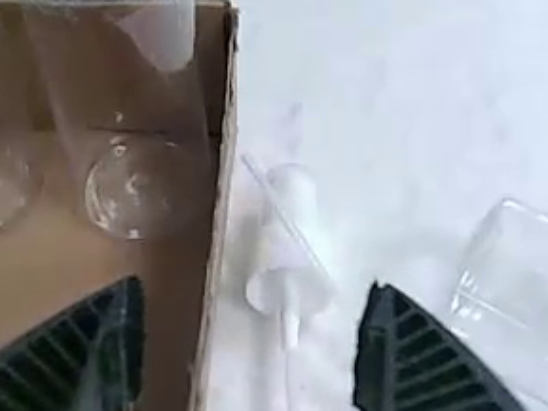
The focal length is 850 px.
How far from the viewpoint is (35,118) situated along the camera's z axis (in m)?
0.28

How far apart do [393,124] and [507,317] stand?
0.08m

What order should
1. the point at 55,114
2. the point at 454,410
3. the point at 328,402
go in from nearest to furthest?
the point at 454,410
the point at 328,402
the point at 55,114

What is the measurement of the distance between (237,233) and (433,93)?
0.299 feet

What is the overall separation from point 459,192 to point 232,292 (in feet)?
0.26

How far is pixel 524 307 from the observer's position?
0.799 feet

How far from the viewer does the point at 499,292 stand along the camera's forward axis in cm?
24.7

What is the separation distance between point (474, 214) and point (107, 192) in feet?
0.37

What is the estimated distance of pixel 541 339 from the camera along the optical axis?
23.8cm

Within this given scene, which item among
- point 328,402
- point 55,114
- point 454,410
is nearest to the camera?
point 454,410

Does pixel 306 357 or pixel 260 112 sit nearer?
pixel 306 357

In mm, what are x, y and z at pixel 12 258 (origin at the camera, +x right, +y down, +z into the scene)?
(-79, 16, 254)

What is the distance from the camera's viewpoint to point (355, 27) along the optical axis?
0.33m

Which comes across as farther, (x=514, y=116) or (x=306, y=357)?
(x=514, y=116)

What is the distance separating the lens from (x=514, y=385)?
0.753ft

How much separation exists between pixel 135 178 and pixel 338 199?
65 mm

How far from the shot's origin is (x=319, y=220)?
0.26 meters

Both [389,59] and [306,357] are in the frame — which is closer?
[306,357]

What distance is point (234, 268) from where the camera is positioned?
25.0cm

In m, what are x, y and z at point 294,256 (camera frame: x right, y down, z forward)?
(0.006, 0.015, 0.251)

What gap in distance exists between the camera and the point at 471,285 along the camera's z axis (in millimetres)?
248

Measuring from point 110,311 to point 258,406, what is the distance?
11.1cm

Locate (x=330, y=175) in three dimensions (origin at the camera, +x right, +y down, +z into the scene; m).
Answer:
(0.018, -0.010, 0.276)
